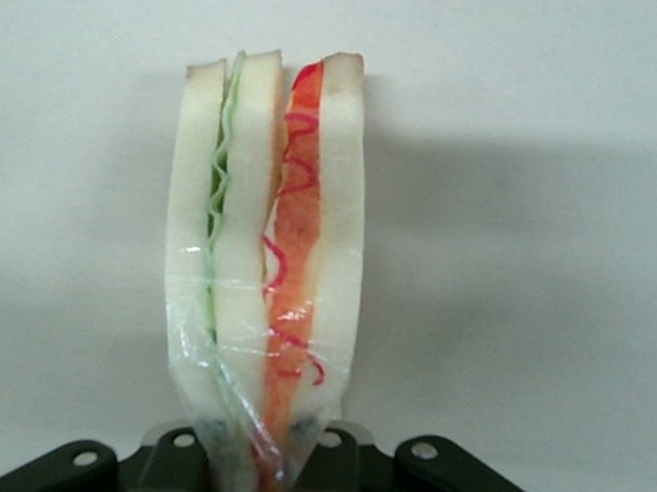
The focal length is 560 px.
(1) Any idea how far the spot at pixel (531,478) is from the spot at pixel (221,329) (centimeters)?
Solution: Estimated: 16.5 cm.
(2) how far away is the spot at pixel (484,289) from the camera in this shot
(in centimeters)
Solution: About 19.6 cm.
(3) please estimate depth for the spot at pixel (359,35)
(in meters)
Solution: Roughly 0.169 m from the viewpoint.
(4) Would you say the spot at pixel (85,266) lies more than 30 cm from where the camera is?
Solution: no
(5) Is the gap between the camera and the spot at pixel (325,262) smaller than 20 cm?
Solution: yes
